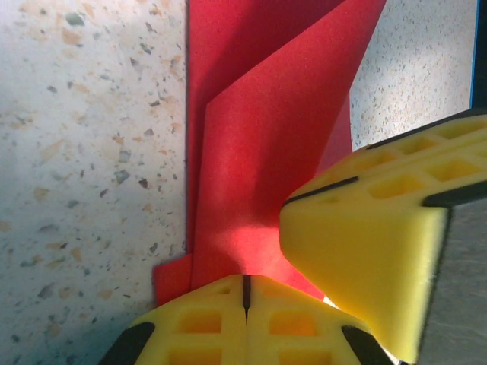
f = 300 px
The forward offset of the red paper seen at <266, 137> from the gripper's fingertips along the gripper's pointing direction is 2.1 centimeters.
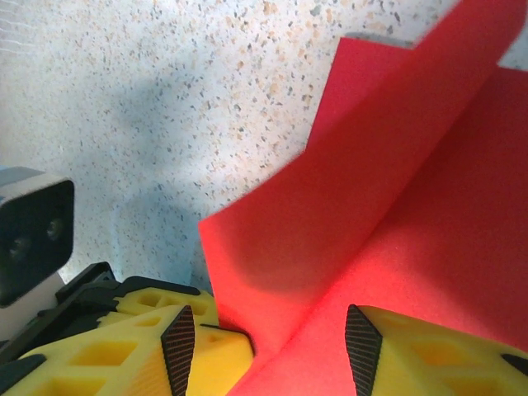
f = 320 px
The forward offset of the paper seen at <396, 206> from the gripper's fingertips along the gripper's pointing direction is 2.8 centimeters.
